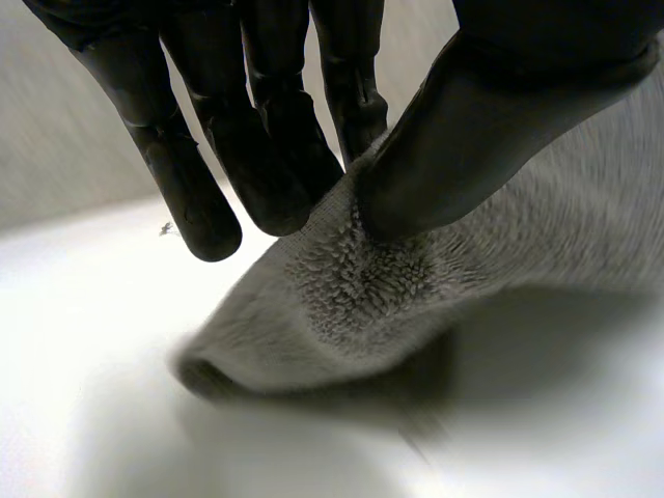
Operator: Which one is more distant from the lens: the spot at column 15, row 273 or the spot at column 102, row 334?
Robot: The spot at column 15, row 273
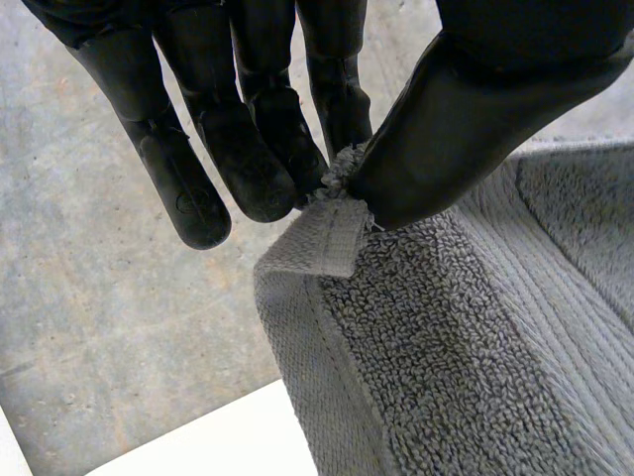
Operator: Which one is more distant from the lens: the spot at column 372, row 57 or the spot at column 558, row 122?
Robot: The spot at column 558, row 122
